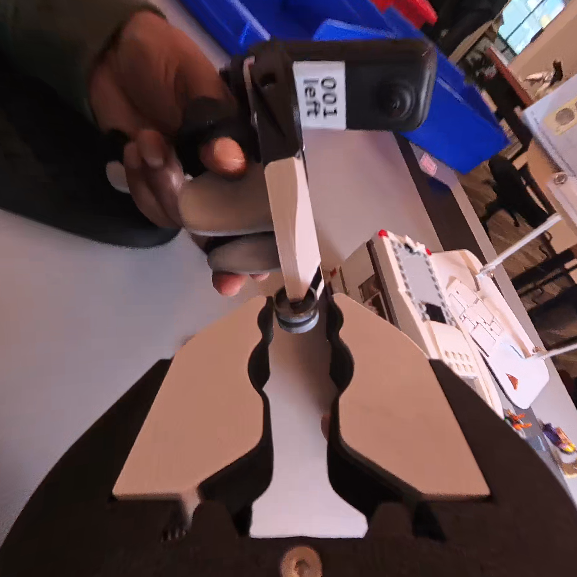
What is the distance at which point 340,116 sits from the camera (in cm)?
23.0

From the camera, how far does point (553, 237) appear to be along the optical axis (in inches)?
151.50

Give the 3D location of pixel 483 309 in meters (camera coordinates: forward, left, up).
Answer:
(0.459, -0.263, -0.029)

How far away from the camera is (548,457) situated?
1.242ft

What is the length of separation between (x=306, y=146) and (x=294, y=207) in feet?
1.111

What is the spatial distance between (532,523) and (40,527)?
82 mm

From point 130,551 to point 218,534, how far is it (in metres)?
0.014

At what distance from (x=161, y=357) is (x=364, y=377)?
5.99 inches

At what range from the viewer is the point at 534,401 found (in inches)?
16.98

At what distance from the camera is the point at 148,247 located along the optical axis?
240 millimetres

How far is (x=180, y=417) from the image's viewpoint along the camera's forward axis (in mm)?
76

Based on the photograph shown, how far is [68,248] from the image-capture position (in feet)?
0.696

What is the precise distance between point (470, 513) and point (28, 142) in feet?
0.874

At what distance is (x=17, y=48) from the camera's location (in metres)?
0.218

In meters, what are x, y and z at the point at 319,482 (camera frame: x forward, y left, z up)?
(0.214, -0.020, -0.125)

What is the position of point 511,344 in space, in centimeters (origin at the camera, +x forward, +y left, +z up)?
(46.4, -30.8, -7.7)

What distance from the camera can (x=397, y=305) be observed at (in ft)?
0.798
